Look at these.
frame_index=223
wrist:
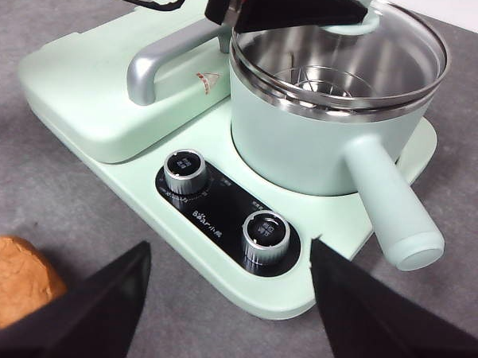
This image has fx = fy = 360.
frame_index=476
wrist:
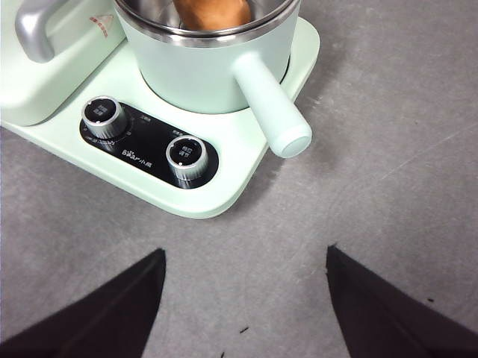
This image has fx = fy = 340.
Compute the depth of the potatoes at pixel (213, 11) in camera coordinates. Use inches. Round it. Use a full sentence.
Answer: The potatoes at pixel (213, 11) lie at roughly 11 inches from the camera.
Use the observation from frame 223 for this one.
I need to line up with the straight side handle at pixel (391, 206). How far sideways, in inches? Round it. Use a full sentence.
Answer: Seen from the wrist camera, the straight side handle at pixel (391, 206) is offset from the fingertips by 4 inches to the right.
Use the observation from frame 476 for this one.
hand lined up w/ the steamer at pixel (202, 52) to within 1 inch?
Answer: no
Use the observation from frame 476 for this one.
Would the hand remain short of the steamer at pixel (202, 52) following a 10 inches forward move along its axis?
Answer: no
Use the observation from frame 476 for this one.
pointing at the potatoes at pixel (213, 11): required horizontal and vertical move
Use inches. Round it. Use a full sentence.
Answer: Lining the jaws up with the potatoes at pixel (213, 11) requires a translation of 1 inch to the left and 4 inches up.
